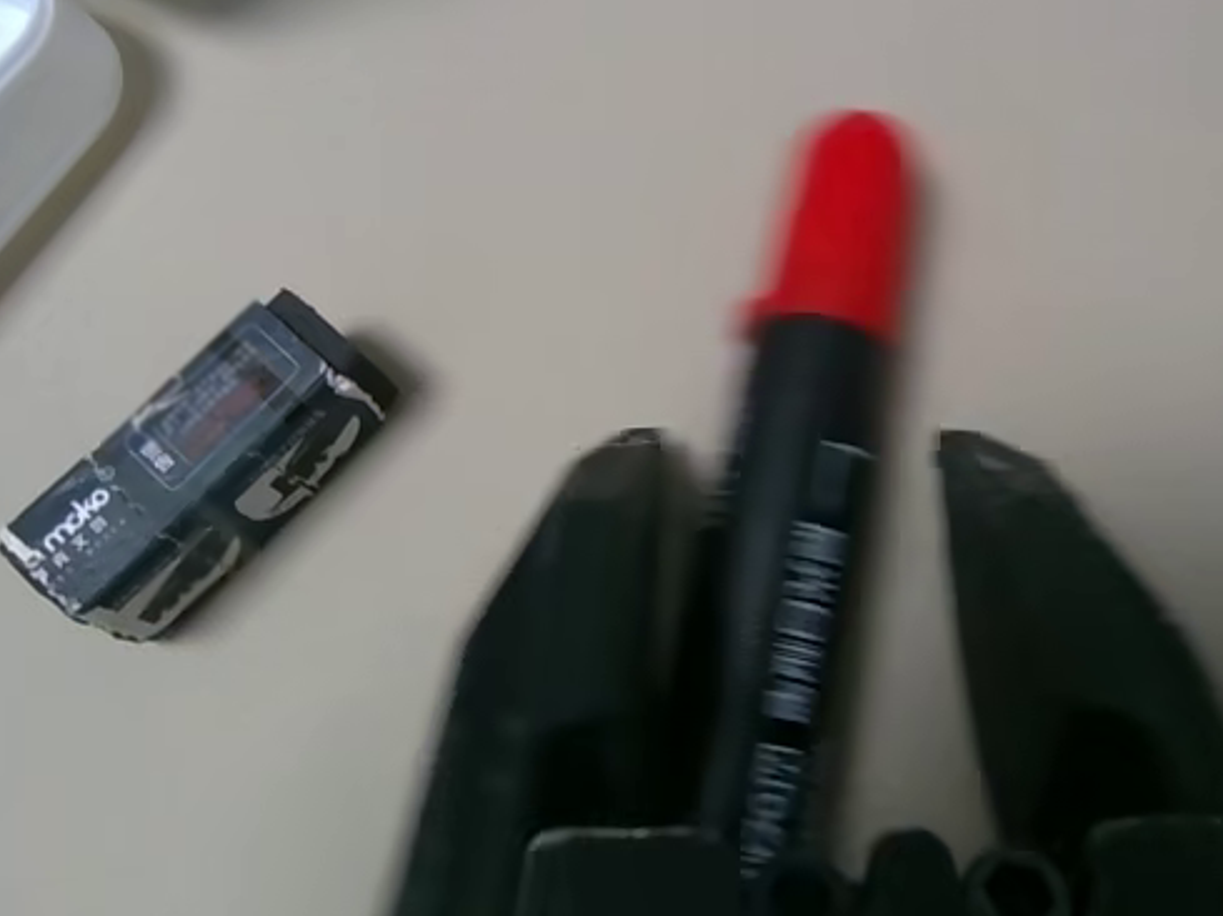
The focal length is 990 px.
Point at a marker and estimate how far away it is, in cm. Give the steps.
Position in the image: (799, 484)
Opposite edges: (724, 478), (867, 504)
Size in pixels = √((867 − 724)² + (504 − 478)²) = 145 px
Real size ≈ 1.6 cm
Depth = focal length × real size / size in pixels = 990 × 1.6 / 145 = 10.9 cm
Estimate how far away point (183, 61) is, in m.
0.145
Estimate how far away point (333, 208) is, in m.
0.135
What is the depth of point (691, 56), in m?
0.141
